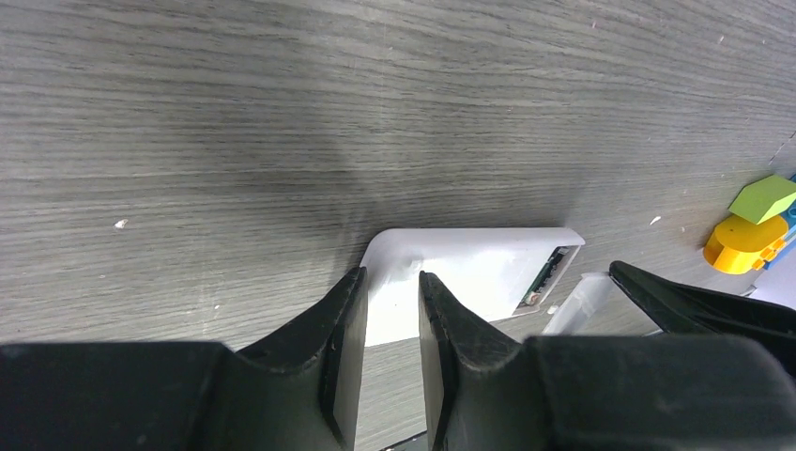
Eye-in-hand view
* **fingertip distance (the green block):** 14.1 in.
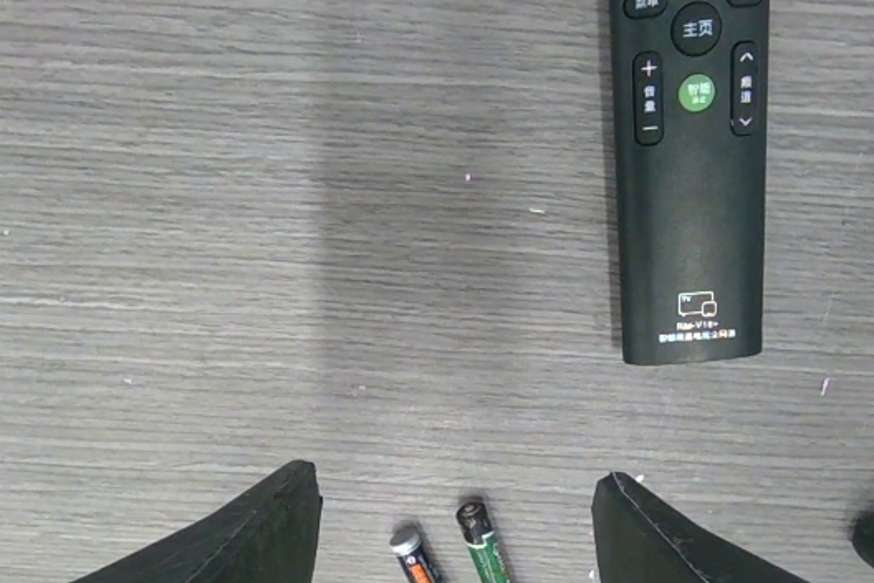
* **fingertip distance (the black remote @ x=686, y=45):** 4.9 in.
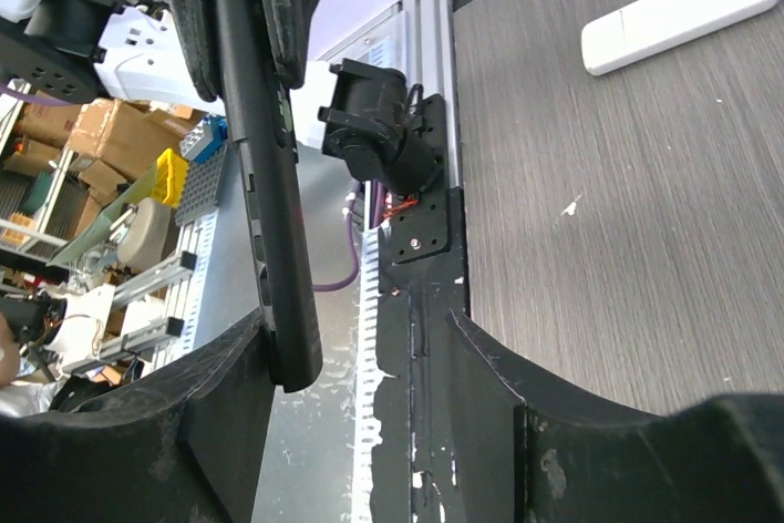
* **fingertip distance (the remote @ x=672, y=18):** 15.7 in.
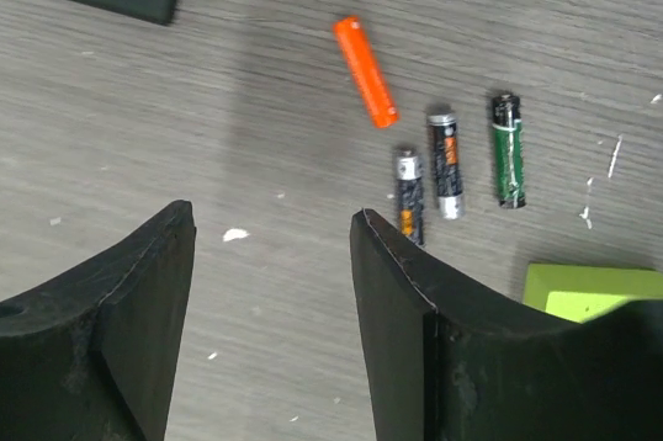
* **fingertip distance (the green block):** 4.8 in.
